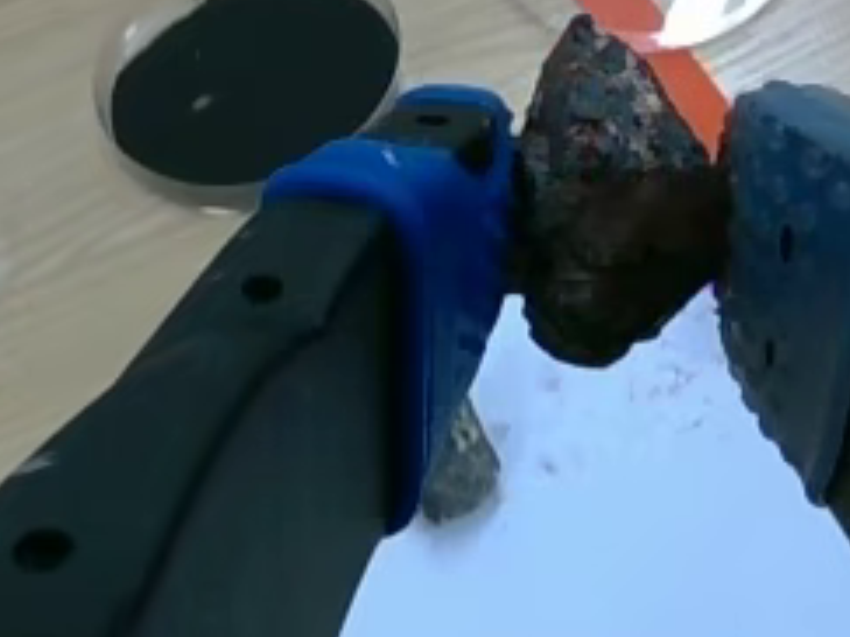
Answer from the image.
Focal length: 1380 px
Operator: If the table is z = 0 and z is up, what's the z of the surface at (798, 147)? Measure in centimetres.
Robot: 20.9 cm.
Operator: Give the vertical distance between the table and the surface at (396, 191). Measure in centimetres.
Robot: 21.5 cm.
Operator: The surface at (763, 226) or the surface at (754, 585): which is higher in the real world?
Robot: The surface at (763, 226).
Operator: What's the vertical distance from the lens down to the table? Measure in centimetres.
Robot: 30.9 cm.
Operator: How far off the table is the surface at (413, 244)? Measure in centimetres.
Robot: 21.2 cm.
